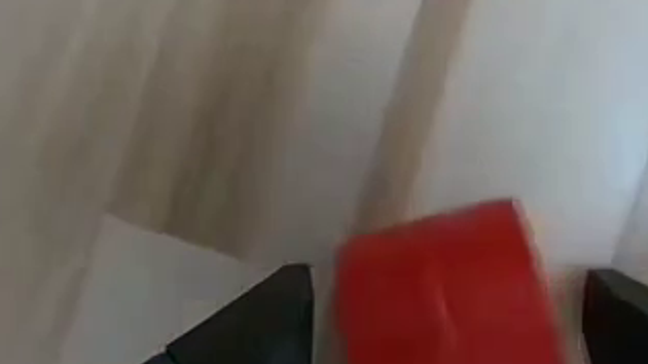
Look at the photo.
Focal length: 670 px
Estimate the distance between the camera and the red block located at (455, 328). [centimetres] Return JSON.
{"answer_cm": 9.4}
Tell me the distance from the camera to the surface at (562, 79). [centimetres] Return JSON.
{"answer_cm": 11.1}
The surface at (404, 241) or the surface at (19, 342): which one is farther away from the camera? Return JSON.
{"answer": "surface at (19, 342)"}
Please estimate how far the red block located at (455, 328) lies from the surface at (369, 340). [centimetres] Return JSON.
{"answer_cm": 1.3}
